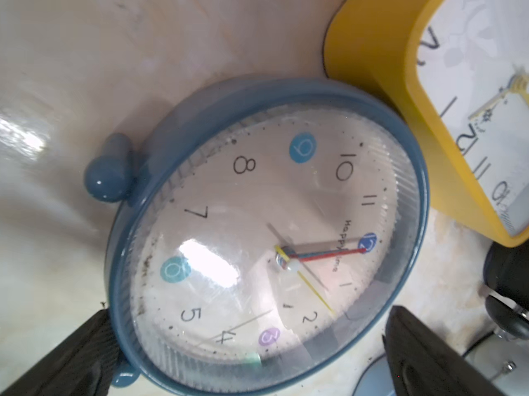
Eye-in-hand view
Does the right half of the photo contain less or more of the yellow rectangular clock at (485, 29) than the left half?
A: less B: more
B
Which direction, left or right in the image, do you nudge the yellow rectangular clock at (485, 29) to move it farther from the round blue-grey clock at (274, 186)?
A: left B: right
B
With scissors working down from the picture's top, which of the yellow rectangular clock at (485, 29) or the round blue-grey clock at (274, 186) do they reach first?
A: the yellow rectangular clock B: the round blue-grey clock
A
